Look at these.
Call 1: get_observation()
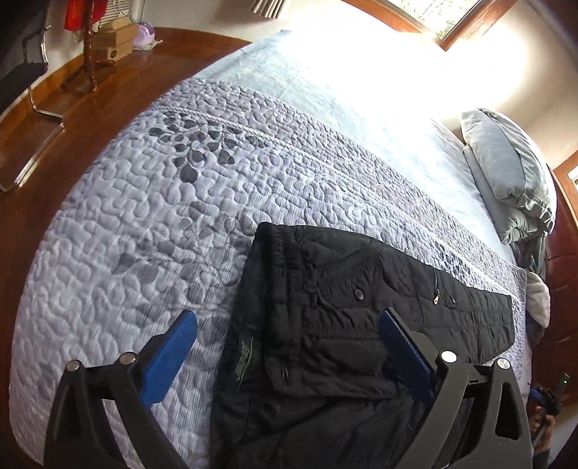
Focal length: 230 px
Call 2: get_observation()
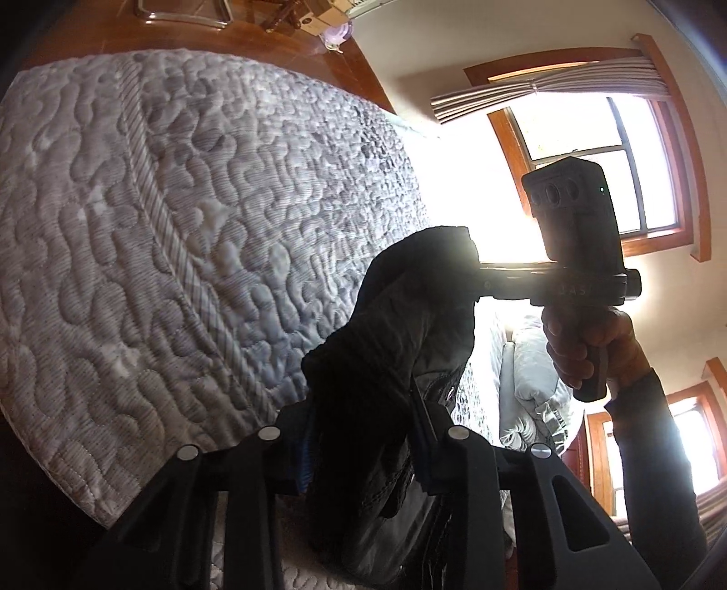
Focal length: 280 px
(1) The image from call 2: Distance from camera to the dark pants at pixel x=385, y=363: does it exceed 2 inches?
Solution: Yes
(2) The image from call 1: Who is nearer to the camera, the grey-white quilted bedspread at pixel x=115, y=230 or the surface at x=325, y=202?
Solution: The grey-white quilted bedspread at pixel x=115, y=230
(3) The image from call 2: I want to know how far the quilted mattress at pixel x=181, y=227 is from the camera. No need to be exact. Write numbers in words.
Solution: Five inches
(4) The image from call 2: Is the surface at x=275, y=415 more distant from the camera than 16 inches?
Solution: No
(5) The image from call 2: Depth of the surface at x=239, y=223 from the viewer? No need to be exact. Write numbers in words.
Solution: Seven inches
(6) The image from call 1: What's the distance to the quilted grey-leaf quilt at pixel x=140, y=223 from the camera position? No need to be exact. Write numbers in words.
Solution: Eight inches
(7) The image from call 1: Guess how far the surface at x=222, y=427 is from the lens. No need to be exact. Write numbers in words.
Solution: Five inches
